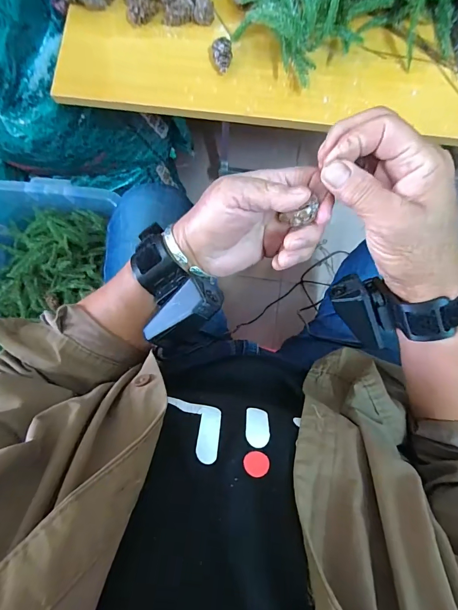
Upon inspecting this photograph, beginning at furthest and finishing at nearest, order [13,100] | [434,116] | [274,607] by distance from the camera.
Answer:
[13,100] → [434,116] → [274,607]

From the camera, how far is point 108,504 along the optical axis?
15.6cm

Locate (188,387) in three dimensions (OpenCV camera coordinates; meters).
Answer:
(-0.033, 0.066, 0.277)

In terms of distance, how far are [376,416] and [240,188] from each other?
22.9 cm

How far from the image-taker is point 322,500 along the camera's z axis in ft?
0.65

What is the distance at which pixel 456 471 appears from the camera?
0.26m

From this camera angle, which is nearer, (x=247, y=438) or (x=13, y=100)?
(x=247, y=438)

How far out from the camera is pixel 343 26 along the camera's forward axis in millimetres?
385

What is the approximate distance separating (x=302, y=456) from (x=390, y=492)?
0.171 feet

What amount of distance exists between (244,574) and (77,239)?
63.4cm

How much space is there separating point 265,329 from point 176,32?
2.075ft

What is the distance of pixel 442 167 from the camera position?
8.22 inches

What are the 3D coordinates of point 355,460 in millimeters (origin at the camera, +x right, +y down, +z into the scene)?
(80, 99, 218)

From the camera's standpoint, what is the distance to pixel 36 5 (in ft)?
1.55

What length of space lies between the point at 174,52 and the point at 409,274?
1.273 feet

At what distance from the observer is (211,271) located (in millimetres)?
289

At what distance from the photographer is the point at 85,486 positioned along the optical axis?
0.501 ft

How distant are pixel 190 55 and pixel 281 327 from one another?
0.60 meters

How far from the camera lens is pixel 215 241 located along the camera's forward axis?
0.864ft

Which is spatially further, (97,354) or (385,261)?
(97,354)

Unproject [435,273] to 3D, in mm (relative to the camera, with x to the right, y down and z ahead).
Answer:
(136, -21, 227)

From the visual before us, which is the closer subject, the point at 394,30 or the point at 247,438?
the point at 247,438

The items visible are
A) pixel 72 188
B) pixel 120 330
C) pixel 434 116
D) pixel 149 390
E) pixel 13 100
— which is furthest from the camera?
pixel 72 188
